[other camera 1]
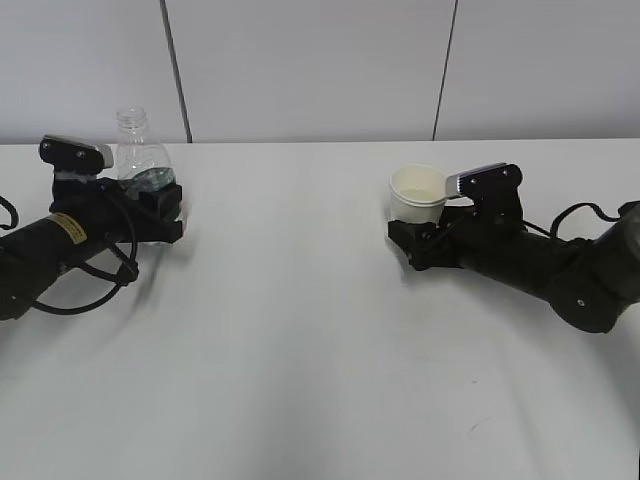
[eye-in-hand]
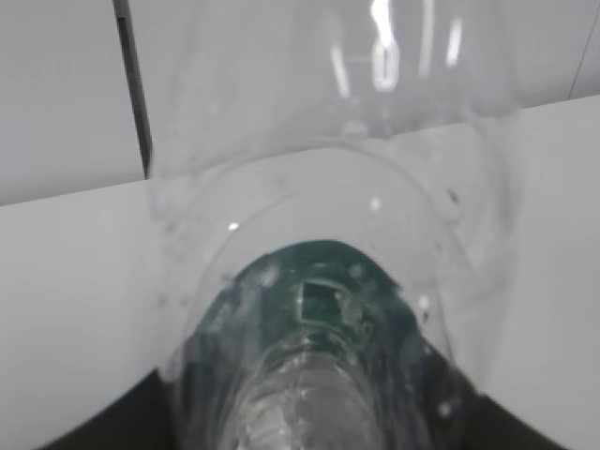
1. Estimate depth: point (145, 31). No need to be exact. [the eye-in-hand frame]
approximately 25 centimeters
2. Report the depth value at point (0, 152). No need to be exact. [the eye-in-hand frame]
approximately 26 centimeters
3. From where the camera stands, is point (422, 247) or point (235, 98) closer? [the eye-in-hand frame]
point (422, 247)
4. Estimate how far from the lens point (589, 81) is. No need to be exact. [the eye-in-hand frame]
approximately 44 centimeters
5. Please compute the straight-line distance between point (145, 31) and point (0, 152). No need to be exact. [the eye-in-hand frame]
approximately 11 centimeters
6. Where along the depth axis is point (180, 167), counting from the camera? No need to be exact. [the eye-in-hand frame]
approximately 29 centimeters
